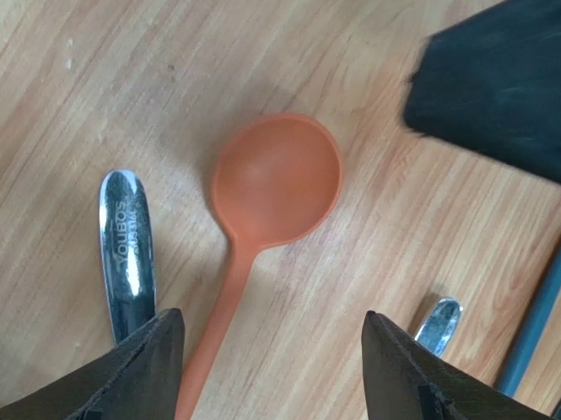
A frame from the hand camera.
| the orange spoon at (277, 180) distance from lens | 17.5 centimeters. |
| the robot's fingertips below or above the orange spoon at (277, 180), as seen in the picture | Below. |
